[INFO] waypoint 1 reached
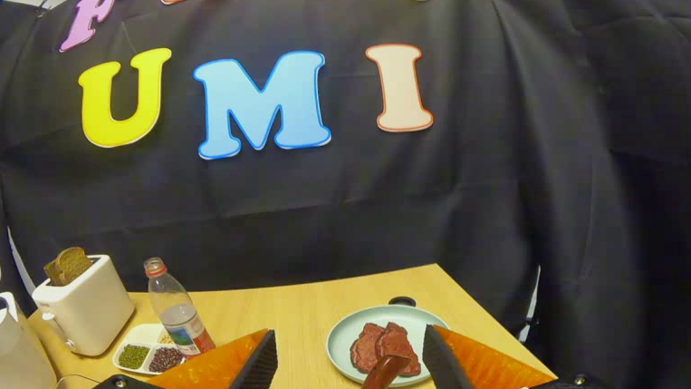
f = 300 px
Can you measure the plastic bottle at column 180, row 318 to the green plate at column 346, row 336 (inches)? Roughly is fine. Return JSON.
{"answer_in": 11}
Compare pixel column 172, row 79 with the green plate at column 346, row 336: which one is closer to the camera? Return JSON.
{"answer": "green plate at column 346, row 336"}
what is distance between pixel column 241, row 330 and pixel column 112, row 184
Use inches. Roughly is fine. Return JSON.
{"answer_in": 24}
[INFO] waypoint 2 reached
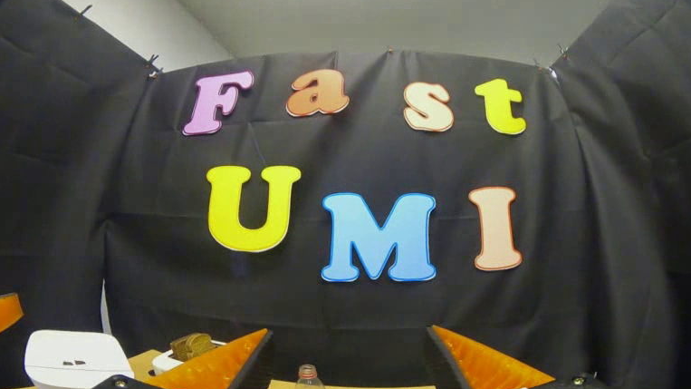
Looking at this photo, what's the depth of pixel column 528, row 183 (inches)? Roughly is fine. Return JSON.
{"answer_in": 33}
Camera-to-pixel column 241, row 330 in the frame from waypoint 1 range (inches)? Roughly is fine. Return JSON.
{"answer_in": 18}
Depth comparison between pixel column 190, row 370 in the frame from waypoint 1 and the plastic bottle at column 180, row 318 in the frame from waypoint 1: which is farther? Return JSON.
{"answer": "plastic bottle at column 180, row 318 in the frame from waypoint 1"}
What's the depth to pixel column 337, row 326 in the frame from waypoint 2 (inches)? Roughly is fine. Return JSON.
{"answer_in": 31}
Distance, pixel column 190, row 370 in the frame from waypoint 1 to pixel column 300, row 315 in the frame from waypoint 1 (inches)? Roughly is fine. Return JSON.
{"answer_in": 19}
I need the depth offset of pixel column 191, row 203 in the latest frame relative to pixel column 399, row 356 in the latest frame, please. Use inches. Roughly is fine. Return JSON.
{"answer_in": 7}
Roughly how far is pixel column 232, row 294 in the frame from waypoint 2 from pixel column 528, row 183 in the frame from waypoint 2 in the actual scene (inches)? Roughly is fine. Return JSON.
{"answer_in": 42}
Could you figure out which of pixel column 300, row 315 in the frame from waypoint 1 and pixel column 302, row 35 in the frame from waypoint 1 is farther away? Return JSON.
{"answer": "pixel column 302, row 35 in the frame from waypoint 1"}
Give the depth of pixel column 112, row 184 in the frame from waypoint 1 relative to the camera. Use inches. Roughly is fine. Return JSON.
{"answer_in": 26}
